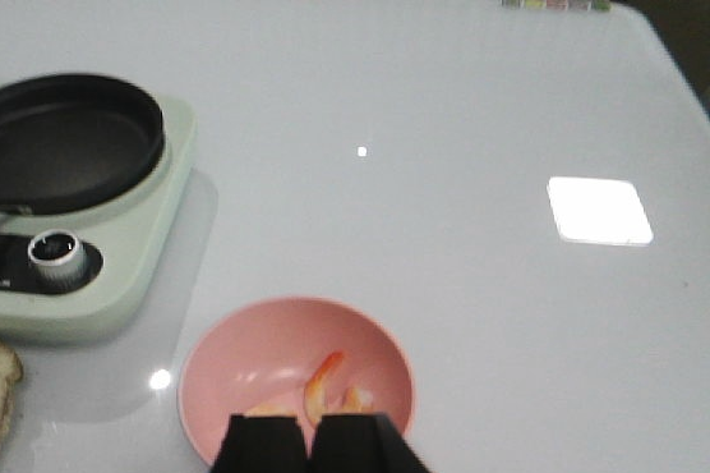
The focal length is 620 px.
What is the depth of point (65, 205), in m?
0.424
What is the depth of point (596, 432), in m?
0.388
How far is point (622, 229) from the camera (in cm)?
50.8
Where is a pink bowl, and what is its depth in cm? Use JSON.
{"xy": [257, 358], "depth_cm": 39.3}
